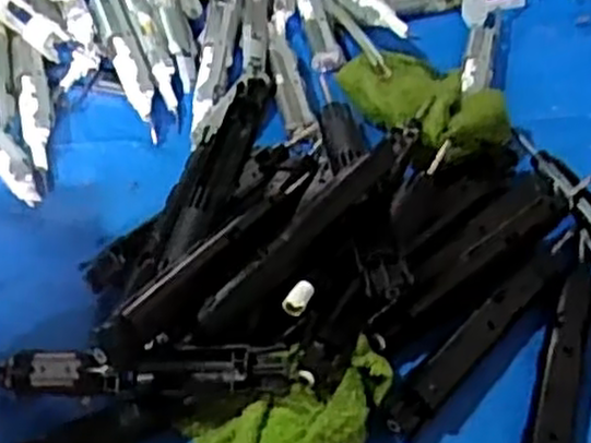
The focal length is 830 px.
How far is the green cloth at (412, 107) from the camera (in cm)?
51.6
